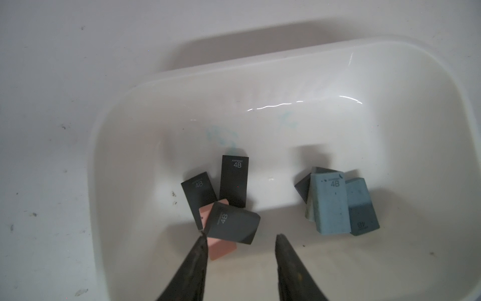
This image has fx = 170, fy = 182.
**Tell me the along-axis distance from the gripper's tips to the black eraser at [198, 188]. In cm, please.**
About 6.1 centimeters along the axis.

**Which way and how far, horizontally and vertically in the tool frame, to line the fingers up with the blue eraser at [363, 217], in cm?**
The gripper should go 11.3 centimeters to the right and 3.6 centimeters down.

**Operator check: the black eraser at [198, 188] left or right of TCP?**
For the black eraser at [198, 188], it's left.

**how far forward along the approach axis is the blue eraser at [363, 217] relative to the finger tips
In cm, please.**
Roughly 4.8 centimeters ahead of the tips.

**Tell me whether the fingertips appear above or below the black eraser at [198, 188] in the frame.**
In the frame, the fingertips are below the black eraser at [198, 188].

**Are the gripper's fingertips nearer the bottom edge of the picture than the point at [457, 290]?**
No.

